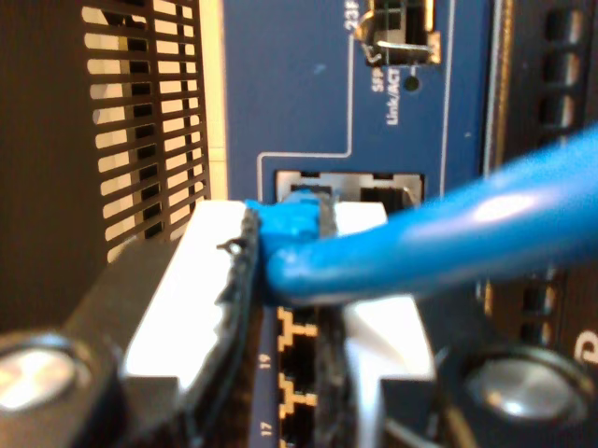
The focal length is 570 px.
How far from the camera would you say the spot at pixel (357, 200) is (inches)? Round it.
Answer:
Roughly 4 inches.
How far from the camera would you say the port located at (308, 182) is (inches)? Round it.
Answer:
Roughly 4 inches.
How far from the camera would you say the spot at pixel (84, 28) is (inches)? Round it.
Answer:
Roughly 12 inches.
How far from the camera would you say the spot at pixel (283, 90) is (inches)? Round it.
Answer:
Roughly 4 inches.
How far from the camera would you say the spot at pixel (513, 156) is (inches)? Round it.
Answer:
Roughly 3 inches.
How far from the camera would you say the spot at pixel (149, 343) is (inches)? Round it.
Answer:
Roughly 3 inches.
